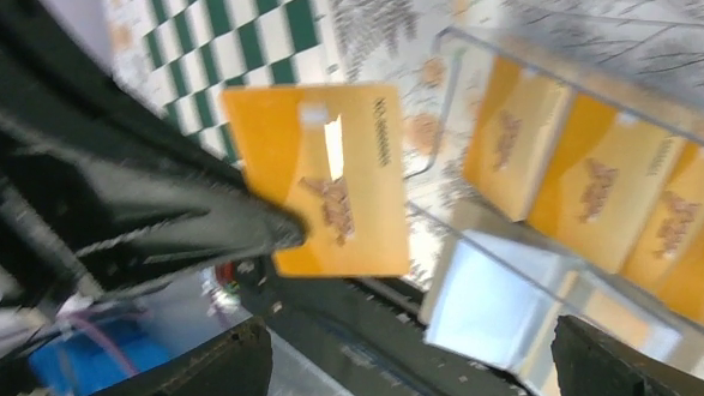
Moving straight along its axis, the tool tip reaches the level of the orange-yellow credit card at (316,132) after 6 cm.
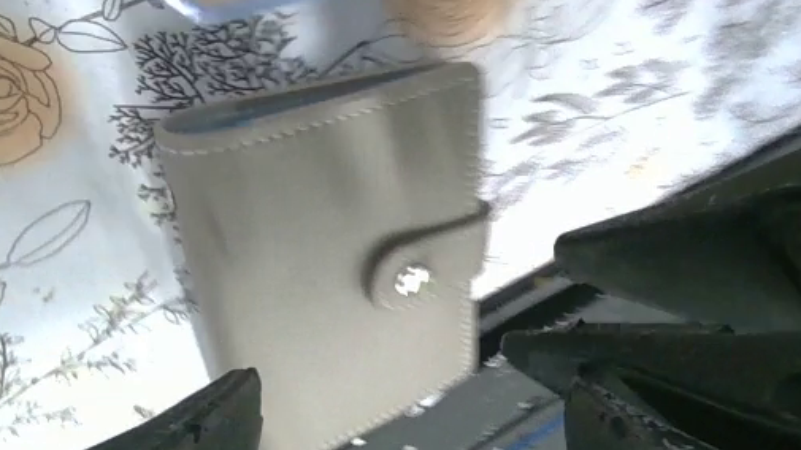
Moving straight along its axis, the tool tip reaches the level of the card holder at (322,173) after 4 cm.
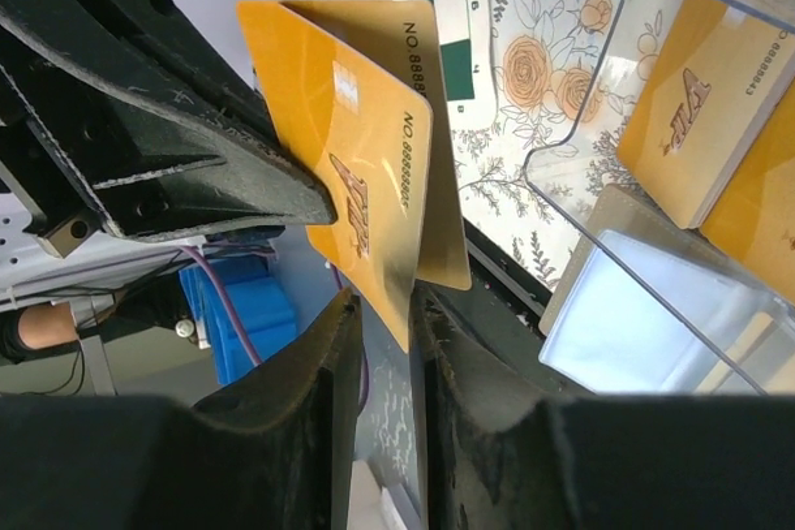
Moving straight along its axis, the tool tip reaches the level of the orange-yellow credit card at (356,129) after 2 cm.
